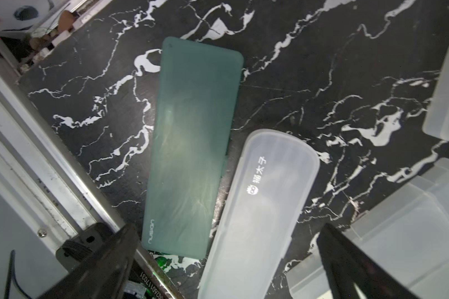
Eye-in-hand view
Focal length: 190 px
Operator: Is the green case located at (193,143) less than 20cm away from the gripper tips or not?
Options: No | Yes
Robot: Yes
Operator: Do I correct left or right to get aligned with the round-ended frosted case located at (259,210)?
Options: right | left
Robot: right
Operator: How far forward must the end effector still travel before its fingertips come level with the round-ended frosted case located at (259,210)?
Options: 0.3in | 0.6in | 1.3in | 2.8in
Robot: 2.8in
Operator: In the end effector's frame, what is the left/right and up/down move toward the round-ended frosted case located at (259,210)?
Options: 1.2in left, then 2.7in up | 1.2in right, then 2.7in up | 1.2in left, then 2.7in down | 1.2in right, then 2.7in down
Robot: 1.2in right, then 2.7in down
